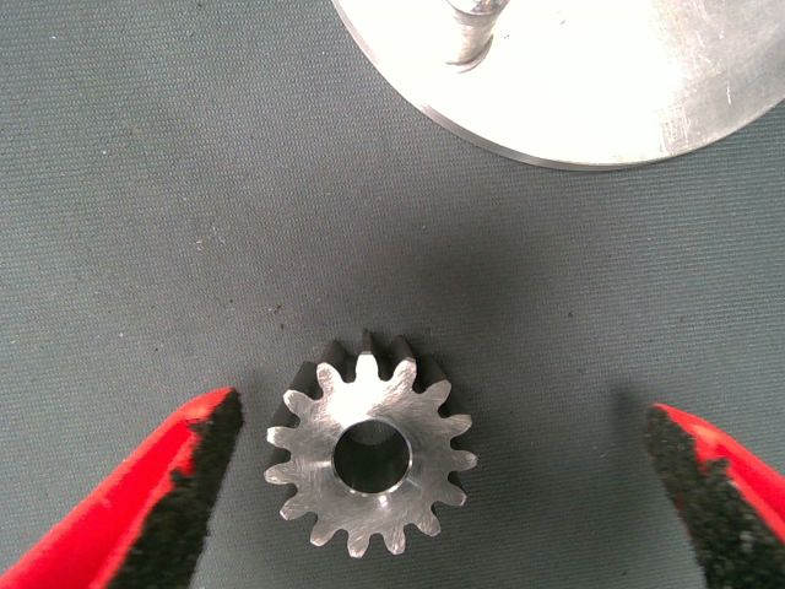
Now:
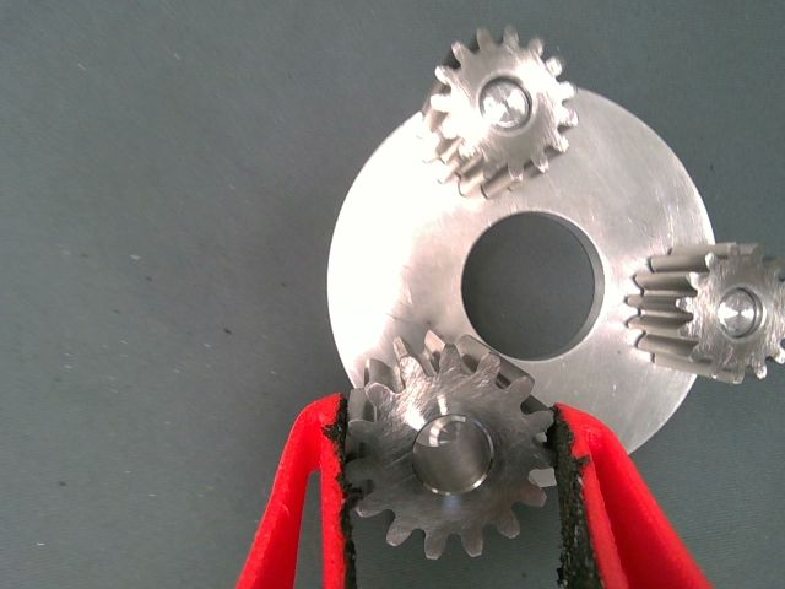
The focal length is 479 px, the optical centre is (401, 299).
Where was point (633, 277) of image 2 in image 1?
out of view
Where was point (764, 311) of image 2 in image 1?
out of view
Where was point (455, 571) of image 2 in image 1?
[478, 293]
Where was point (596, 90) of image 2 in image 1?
out of view
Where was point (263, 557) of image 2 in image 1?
on the gripper
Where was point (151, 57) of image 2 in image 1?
out of view
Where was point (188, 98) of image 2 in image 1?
out of view
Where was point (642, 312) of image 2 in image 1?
out of view
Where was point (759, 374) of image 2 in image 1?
out of view
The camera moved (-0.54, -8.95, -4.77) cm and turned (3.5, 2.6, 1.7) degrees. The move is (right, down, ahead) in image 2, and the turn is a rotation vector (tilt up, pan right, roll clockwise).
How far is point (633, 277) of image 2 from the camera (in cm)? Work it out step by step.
Match in image 1: out of view, so can't triangulate
Depth ≈ 16.1 cm
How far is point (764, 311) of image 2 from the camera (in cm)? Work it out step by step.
Match in image 1: out of view, so can't triangulate
Depth ≈ 13.6 cm
